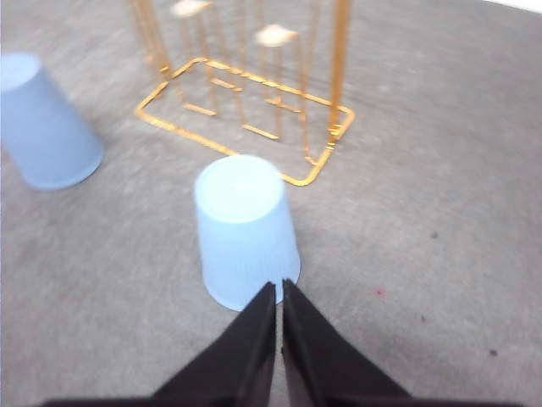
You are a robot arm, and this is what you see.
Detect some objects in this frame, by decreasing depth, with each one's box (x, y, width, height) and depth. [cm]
gold wire rack: [128, 0, 227, 186], 49.4 cm
light blue cup: [1, 53, 102, 137], 35.2 cm
light blue cup: [195, 155, 106, 156], 23.6 cm

